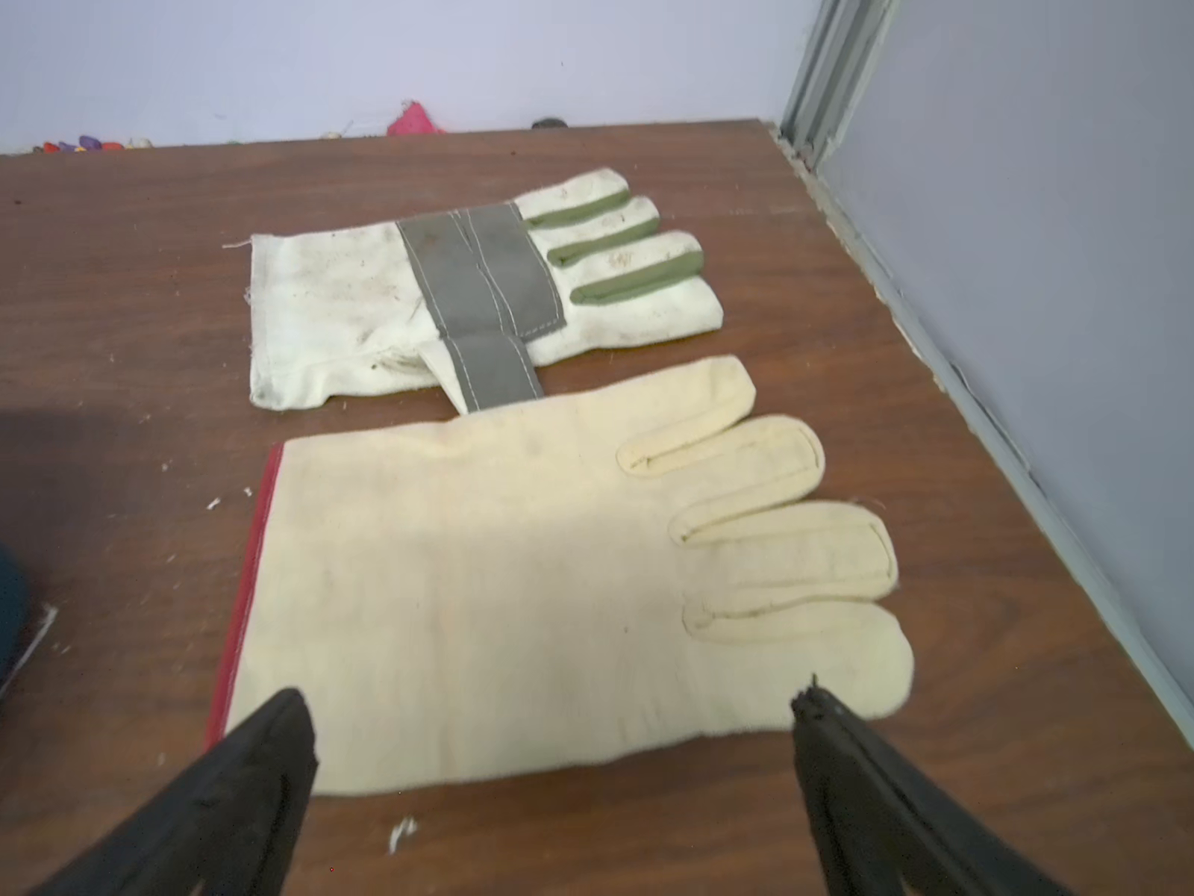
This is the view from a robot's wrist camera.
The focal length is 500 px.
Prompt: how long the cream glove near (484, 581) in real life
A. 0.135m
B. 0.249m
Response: B. 0.249m

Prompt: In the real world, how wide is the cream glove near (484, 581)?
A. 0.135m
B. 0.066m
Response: A. 0.135m

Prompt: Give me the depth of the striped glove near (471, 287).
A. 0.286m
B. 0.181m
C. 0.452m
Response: A. 0.286m

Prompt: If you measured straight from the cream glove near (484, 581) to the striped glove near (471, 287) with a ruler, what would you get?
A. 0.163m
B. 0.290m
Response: A. 0.163m

